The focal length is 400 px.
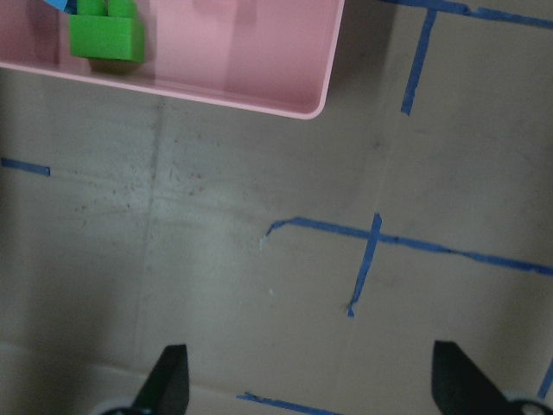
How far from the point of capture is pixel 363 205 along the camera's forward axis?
0.432 meters

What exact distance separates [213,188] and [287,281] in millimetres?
135

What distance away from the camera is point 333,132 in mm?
417

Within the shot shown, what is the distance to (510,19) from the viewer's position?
378mm

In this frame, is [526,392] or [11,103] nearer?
[11,103]

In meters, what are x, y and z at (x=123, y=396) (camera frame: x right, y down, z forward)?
(-0.206, 0.249, 0.518)

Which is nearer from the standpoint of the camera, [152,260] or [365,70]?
[365,70]

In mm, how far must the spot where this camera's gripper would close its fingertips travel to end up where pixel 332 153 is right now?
289

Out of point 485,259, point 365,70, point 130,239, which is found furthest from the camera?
point 130,239

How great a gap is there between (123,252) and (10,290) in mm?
160

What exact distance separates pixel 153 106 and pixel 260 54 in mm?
127

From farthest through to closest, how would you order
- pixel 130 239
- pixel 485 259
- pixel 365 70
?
pixel 130 239
pixel 485 259
pixel 365 70

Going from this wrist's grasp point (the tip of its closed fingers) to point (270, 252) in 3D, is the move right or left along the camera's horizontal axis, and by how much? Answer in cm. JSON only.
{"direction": "left", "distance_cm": 2.4}

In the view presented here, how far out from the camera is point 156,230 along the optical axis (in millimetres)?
459

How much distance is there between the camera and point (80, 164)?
448 mm

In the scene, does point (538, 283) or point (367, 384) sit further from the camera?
point (367, 384)

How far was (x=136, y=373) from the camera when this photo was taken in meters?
0.508

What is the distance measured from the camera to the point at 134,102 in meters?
0.427

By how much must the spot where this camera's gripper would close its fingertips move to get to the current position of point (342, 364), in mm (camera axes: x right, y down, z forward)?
(62, 132, 321)

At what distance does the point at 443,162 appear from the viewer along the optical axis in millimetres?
414

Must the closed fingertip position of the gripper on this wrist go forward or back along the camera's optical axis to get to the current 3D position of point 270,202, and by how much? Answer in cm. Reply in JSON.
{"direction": "forward", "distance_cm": 28.0}

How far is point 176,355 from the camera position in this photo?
13.4 cm

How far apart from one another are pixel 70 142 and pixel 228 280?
0.772ft

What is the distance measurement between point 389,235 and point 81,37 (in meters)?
0.372

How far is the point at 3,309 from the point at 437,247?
1.749 feet

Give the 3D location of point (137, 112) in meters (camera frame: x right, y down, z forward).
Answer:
(-0.155, -0.099, 0.429)

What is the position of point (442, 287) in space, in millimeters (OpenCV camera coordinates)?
(180, 93, 447)
